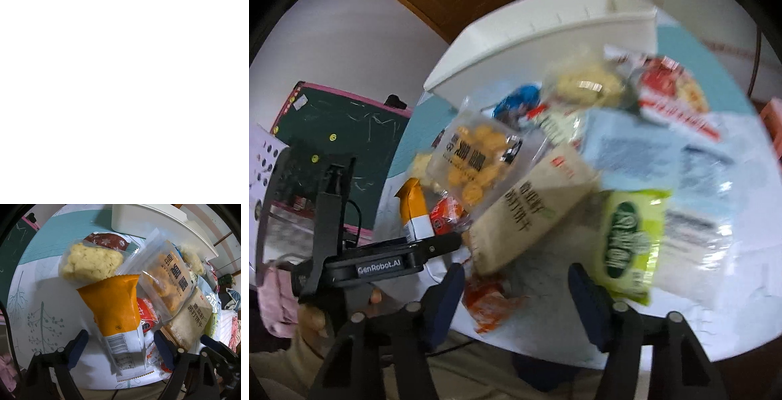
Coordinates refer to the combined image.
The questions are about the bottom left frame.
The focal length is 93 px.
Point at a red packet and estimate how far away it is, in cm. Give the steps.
Location: (147, 312)
Edges: (144, 298), (151, 329)
Size in the image = √((151 − 144)² + (329 − 298)²) = 32 px
Actual size ≈ 3.8 cm
Depth = focal length × actual size ÷ size in the image = 93 × 3.8 ÷ 32 = 11.0 cm
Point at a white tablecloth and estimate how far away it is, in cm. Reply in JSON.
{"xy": [49, 297], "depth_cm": 11.3}
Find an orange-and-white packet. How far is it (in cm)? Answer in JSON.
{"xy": [119, 309], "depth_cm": 7.2}
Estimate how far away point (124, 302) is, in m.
0.071
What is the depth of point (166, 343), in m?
0.080
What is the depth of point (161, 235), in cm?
9.9
